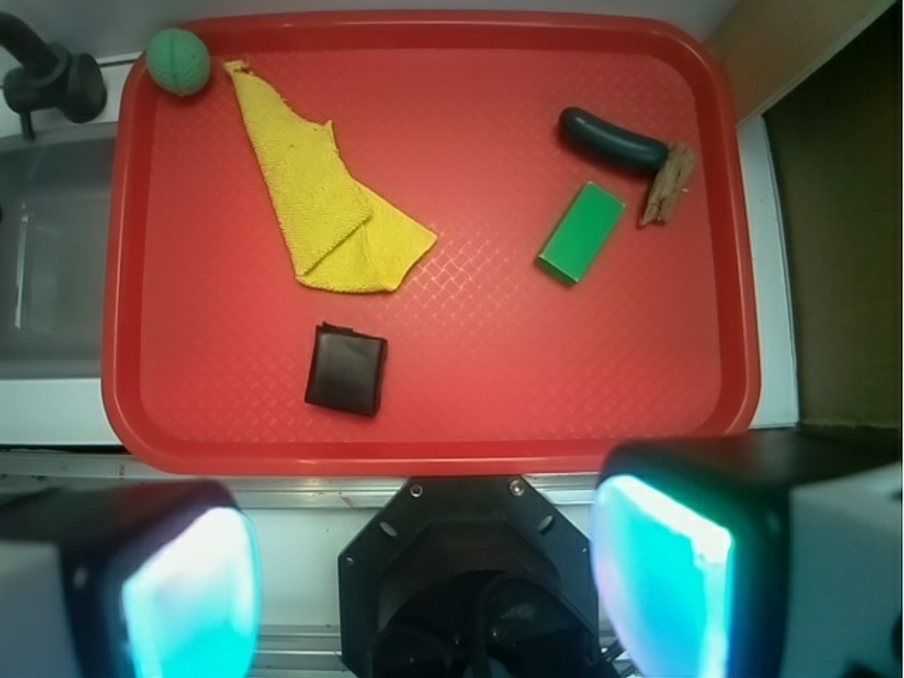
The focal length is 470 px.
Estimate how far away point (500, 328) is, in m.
0.292
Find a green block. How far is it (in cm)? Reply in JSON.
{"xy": [581, 232], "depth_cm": 28.7}
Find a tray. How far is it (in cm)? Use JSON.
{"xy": [565, 408], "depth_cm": 28.8}
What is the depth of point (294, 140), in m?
0.294
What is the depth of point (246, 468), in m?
0.271
